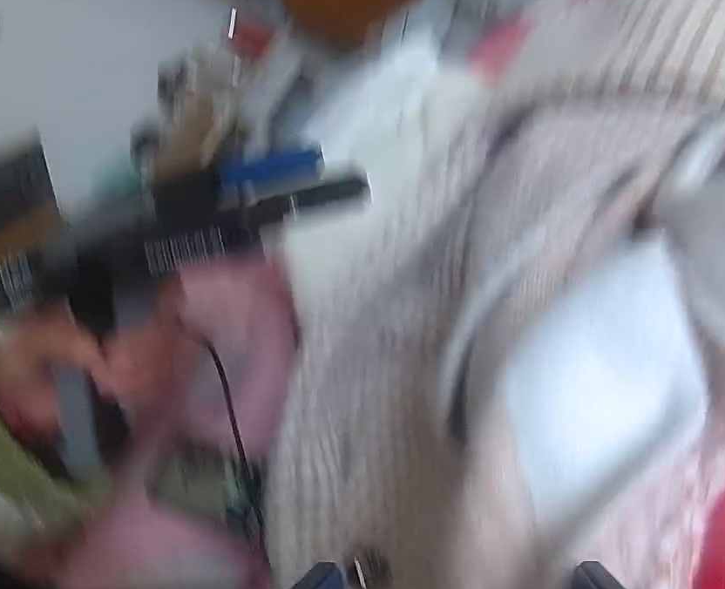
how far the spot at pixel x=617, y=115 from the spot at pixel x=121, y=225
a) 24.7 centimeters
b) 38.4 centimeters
a) 24.7 centimeters
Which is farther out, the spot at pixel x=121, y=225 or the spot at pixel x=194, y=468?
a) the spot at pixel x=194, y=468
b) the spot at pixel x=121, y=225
a) the spot at pixel x=194, y=468
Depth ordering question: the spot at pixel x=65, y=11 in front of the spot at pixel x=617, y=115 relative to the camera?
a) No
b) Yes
a) No
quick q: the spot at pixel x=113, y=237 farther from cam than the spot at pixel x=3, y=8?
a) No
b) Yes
a) No
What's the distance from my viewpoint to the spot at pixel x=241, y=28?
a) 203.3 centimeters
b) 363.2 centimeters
a) 203.3 centimeters
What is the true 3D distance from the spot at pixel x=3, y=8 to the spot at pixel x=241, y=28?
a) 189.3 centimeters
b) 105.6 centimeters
b) 105.6 centimeters
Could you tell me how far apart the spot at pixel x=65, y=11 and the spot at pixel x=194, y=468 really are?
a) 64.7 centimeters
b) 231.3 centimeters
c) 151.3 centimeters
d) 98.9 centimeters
b) 231.3 centimeters
